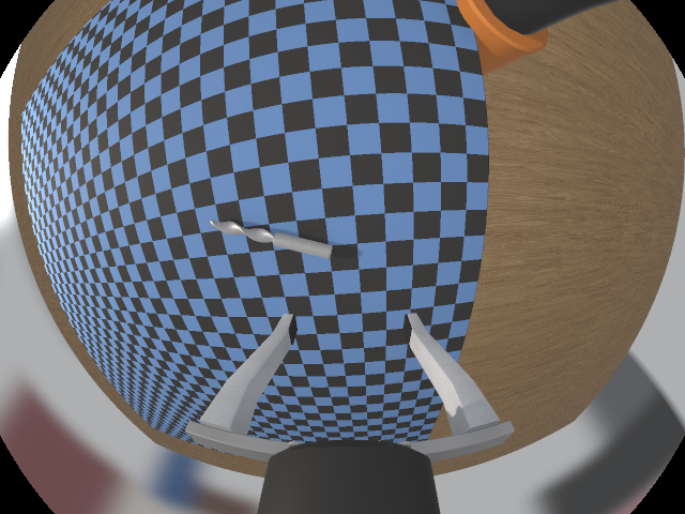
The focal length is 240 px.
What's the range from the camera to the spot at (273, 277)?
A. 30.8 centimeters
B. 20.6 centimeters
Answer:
B
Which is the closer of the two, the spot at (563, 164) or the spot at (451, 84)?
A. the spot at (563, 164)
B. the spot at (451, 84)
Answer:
B
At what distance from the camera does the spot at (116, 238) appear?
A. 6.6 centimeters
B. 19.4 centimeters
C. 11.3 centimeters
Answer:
B
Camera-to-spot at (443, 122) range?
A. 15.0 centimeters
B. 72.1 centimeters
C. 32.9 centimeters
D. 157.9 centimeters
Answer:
A
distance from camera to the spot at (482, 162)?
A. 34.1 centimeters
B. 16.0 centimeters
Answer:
B
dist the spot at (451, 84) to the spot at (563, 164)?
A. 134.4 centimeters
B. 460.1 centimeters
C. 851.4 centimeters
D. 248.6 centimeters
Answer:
A
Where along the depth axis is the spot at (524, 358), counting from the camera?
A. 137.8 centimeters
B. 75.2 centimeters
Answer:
A
